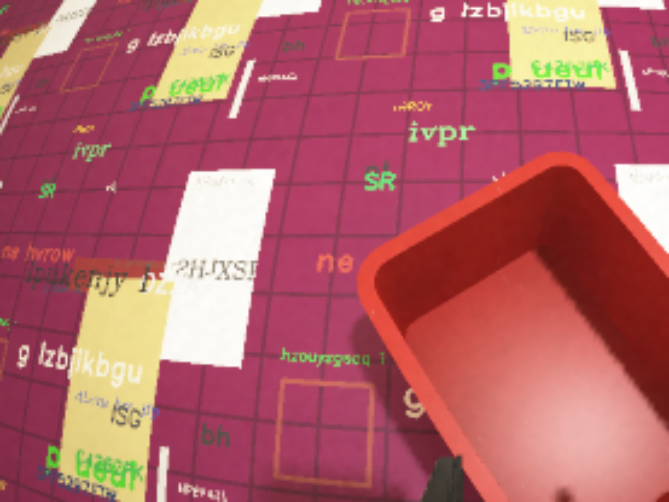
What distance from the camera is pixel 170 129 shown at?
1.016 feet

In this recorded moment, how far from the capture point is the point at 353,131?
0.895 feet

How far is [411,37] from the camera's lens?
0.960ft

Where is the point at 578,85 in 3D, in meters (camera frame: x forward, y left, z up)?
(0.250, -0.127, 0.089)

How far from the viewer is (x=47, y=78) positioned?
377mm

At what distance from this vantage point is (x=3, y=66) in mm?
412

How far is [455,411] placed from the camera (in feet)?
0.657

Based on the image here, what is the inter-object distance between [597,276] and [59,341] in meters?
0.272

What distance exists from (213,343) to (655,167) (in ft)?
0.747

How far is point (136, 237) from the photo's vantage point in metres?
0.282

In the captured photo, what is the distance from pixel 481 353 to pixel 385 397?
44mm

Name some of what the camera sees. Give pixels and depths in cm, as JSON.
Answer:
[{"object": "bin", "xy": [573, 377], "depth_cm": 19.2}]

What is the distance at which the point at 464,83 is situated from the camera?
0.882 ft

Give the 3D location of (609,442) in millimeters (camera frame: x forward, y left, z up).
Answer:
(177, -102, -77)
